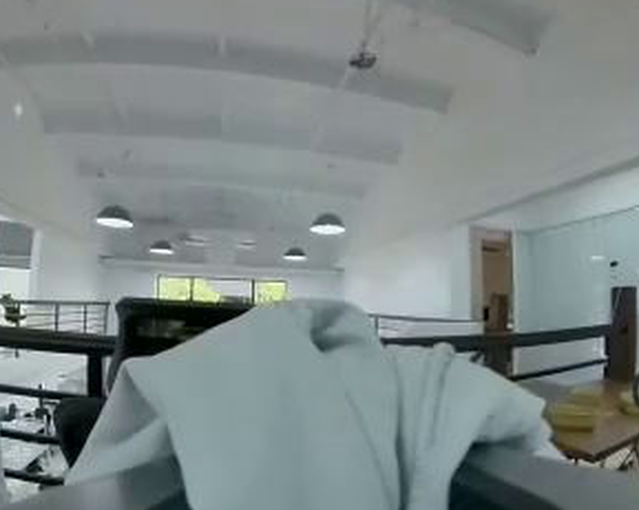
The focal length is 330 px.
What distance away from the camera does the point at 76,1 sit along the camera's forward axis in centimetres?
224.0

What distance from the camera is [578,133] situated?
225.8 cm

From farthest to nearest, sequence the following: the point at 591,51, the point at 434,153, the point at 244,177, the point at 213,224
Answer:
the point at 213,224 > the point at 244,177 > the point at 434,153 > the point at 591,51

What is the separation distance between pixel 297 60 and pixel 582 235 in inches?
152.53

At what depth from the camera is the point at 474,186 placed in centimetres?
334.7

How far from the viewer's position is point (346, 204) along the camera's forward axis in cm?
584.4

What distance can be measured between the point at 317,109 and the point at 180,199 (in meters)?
3.040

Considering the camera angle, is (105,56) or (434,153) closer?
(105,56)

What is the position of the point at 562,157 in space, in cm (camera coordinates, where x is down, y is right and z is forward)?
(-85.6, 209.2, 240.9)

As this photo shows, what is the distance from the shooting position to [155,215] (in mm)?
5960

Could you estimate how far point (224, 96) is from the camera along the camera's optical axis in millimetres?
3650

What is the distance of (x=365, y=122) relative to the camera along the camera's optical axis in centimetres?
406.2

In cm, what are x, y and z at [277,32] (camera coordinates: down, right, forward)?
(-209.4, -41.9, 279.6)

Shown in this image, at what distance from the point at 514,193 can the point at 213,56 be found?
3.319 meters

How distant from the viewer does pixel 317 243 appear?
6845 mm

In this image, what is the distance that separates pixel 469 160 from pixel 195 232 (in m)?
5.081
